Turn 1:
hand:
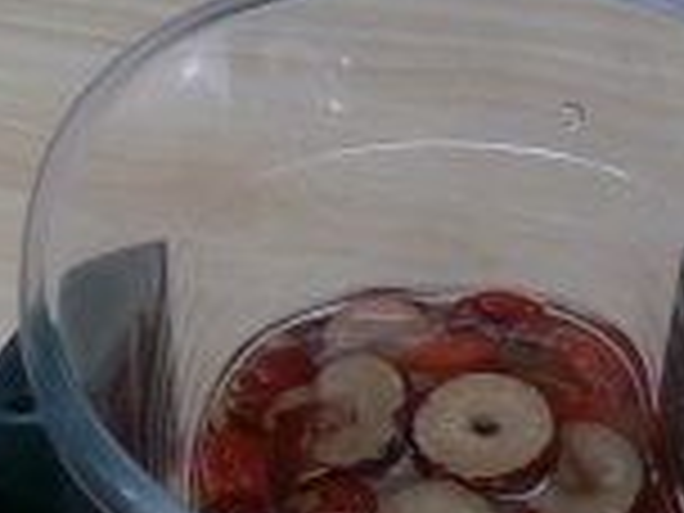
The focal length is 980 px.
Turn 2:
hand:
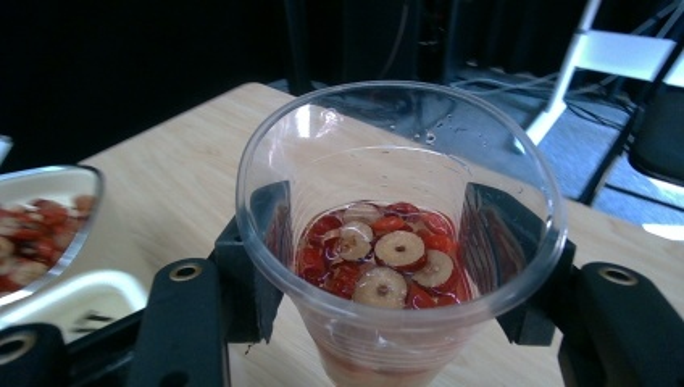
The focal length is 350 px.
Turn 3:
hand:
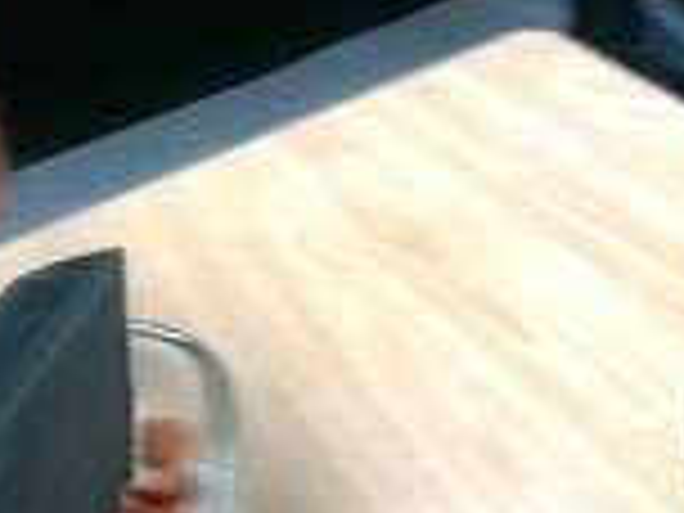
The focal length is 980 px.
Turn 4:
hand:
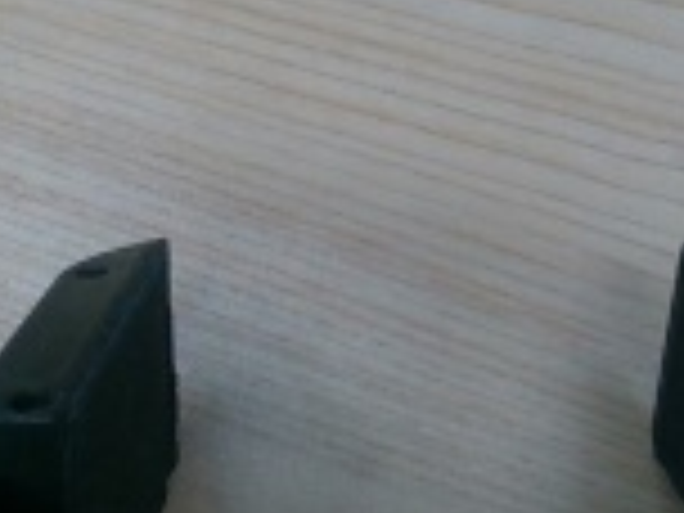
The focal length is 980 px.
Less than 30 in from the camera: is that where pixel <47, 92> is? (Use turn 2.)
no

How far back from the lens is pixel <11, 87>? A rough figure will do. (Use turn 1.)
Maybe 10 in.

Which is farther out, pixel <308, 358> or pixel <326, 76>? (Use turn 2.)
Pixel <326, 76>, it's more distant.

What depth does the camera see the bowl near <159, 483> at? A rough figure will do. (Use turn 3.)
The depth is 11 in.

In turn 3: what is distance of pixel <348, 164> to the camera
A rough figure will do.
I'd say 23 in.

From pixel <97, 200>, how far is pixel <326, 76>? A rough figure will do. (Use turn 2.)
58 in

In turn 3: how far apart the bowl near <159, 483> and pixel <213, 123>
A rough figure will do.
Best guess: 49 in.

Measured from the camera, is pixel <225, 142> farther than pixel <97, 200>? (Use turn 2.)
yes

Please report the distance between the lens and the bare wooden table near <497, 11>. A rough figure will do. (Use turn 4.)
Its depth is about 6 in.

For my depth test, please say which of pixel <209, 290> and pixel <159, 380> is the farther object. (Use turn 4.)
Pixel <209, 290> lies farther out.

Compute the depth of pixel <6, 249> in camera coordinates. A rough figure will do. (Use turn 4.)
It's roughly 5 in from the lens.

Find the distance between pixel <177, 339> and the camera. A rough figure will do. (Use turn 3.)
The camera is 12 in from pixel <177, 339>.

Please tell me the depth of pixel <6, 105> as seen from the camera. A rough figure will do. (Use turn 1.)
I'd estimate 10 in.

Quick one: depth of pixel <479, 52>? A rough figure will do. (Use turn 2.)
Approximately 80 in.

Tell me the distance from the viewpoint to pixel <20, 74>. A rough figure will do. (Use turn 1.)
About 10 in from the camera.

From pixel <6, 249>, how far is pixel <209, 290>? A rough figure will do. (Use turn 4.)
1 in

